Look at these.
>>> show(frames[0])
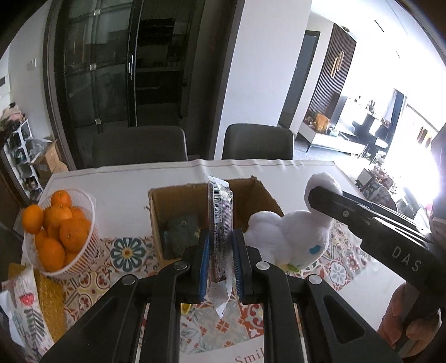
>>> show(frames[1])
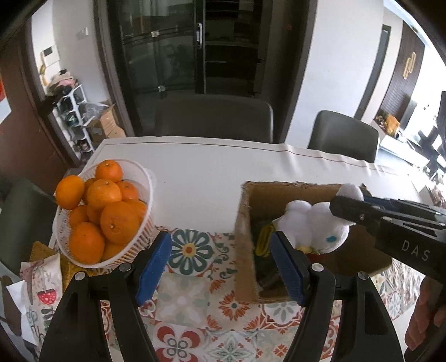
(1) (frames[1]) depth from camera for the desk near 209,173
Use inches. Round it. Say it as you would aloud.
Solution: seventeen inches
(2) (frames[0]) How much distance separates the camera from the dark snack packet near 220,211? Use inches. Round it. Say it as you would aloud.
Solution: four inches
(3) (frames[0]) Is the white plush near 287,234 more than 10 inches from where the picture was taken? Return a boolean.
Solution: false
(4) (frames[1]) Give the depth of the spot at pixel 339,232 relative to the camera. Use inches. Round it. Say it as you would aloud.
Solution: five inches
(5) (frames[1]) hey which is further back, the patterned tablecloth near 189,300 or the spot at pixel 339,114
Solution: the spot at pixel 339,114
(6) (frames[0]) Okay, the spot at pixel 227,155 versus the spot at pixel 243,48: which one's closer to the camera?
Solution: the spot at pixel 227,155
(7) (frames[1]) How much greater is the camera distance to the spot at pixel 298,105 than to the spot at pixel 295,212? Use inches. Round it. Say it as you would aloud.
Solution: thirty-seven inches
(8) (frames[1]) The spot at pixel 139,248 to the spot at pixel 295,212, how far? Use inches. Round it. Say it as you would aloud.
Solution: eleven inches
